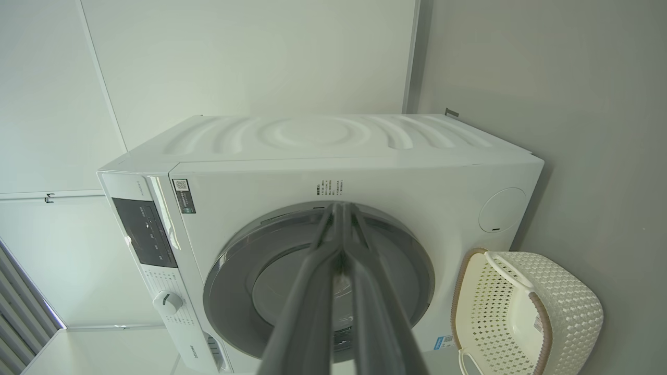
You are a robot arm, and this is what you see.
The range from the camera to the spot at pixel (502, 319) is 58.8 centimeters.
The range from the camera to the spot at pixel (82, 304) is 137.0 centimeters.
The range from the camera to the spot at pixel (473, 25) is 71.6 centimeters.
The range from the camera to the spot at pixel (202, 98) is 98.7 centimeters.
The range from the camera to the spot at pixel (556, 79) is 47.7 centimeters.
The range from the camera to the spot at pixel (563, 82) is 46.3 centimeters.
